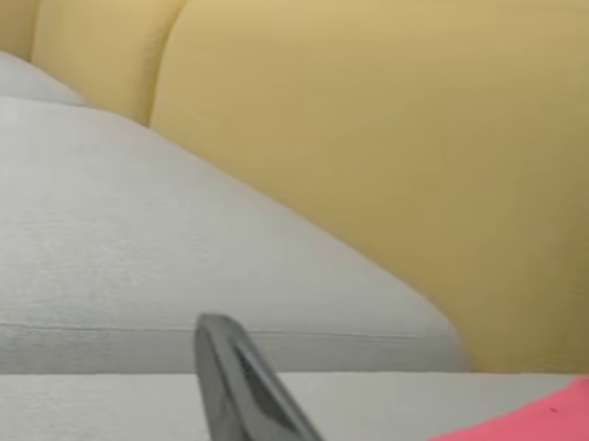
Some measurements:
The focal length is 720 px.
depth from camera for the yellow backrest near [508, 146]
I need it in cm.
The distance between the lens and the yellow backrest near [508, 146] is 84.9 centimetres.
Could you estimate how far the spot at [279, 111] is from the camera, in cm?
In camera coordinates, the spot at [279, 111] has a depth of 121.1 centimetres.
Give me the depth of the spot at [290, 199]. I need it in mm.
Relative to the camera, the spot at [290, 199] sits at a depth of 1154 millimetres.
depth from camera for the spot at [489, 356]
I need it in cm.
From where the picture was taken, the spot at [489, 356] is about 82.9 centimetres away.
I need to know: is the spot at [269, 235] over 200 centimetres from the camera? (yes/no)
No
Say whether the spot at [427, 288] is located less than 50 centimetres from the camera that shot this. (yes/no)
No
